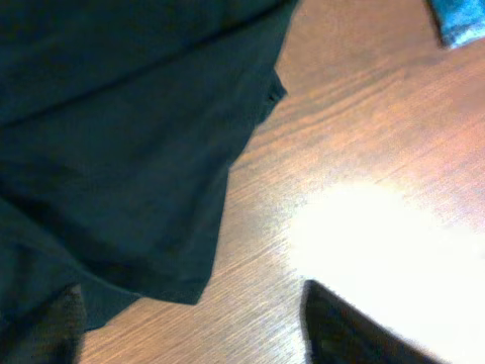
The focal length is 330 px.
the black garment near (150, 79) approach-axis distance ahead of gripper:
11 cm.
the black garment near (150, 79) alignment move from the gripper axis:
2 cm left and 4 cm up.
